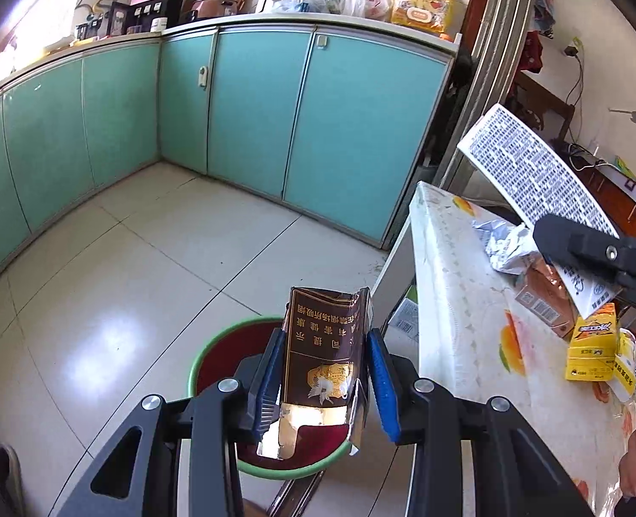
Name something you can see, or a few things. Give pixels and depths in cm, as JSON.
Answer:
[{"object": "table", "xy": [454, 326], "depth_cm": 16.9}, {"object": "small box", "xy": [405, 313], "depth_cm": 66.4}, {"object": "green-rimmed red bin", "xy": [207, 360], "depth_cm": 32.3}, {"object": "torn brown cigarette pack", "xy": [321, 360], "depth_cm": 10.9}, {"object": "tiled floor", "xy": [113, 283], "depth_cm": 61.8}]

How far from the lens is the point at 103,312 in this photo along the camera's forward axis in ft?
1.788

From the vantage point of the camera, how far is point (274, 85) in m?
0.743

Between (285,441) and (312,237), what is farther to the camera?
(312,237)

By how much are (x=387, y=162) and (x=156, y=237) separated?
811mm

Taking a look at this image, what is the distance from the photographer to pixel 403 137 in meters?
0.686

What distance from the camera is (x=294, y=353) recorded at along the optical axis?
110mm

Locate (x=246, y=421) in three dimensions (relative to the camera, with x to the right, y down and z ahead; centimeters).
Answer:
(-2.2, 4.8, 6.5)

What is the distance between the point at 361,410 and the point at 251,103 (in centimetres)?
99.2

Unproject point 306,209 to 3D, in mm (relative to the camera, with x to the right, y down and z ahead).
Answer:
(-44, -187, 992)

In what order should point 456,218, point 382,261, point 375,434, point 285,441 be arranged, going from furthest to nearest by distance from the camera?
point 382,261 > point 375,434 > point 456,218 > point 285,441

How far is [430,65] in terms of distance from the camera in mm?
523

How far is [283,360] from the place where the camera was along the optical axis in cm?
10.7

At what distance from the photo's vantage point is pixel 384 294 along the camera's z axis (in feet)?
1.585

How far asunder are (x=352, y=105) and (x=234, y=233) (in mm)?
576

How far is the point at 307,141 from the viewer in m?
0.824

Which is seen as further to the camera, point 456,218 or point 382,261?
point 382,261

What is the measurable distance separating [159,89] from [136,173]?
45.4 cm
